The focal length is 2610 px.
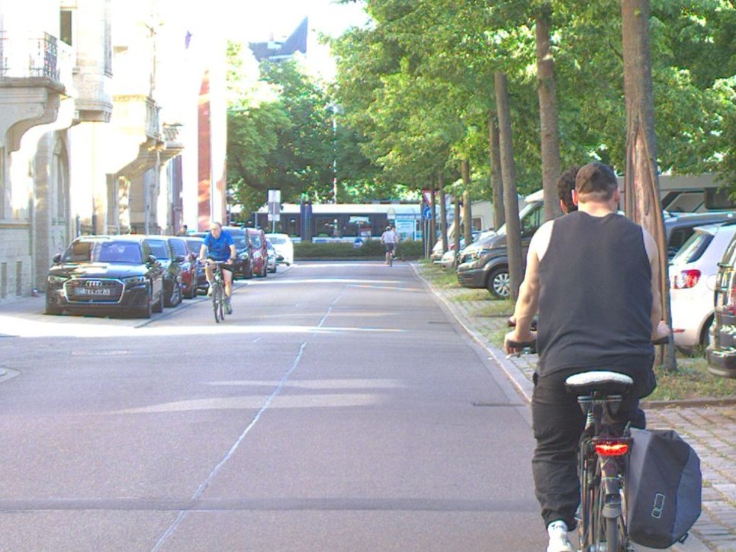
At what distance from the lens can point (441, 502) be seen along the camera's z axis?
14.1 m

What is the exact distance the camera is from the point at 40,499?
47.5 feet

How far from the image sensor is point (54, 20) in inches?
2408

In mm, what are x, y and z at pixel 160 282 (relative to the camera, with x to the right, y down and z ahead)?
(-3746, 118, 47261)

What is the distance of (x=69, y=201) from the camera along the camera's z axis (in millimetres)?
61825

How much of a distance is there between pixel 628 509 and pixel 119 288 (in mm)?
38601

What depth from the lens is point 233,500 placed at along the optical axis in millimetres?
14284

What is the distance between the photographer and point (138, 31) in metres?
74.0

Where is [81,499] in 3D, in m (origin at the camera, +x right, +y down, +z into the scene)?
(-1.55, 1.20, 14.18)

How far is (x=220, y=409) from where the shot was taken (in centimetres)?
2184

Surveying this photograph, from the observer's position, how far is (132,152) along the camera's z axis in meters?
74.1

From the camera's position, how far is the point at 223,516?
13.4 meters

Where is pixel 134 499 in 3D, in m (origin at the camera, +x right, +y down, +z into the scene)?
(-1.27, 1.21, 14.28)
